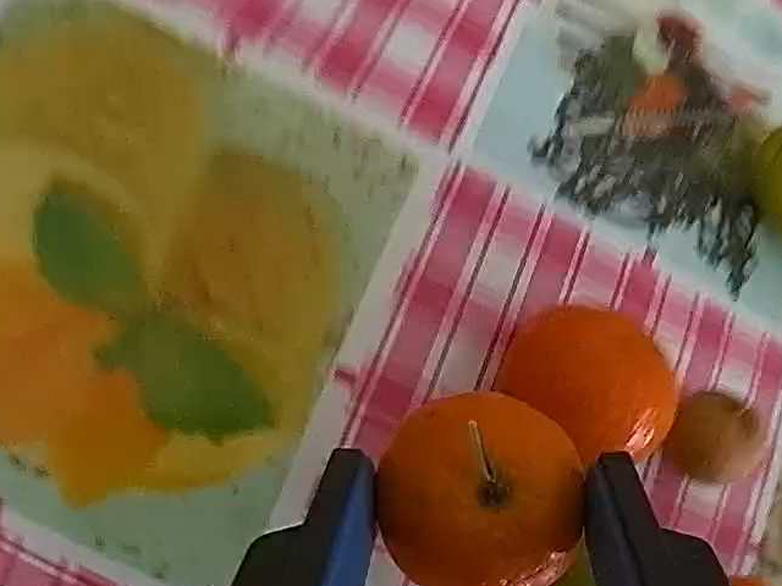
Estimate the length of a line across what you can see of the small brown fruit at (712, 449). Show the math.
True span: about 2.4 cm
Endpoints: (699, 484), (734, 396)
Span in pixels = sqrt((734 - 699)^2 + (484 - 396)^2) = 95 px
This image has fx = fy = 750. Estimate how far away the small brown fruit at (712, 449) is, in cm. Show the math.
Distance from the camera = focal length * true span / span in pixels = 750 * 2.4 / 95 = 18.9 cm
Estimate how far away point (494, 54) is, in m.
0.202
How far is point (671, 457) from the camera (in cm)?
18.5
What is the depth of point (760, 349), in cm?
21.5
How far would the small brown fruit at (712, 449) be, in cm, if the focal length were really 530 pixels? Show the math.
Distance from the camera = focal length * true span / span in pixels = 530 * 2.4 / 95 = 13.4 cm
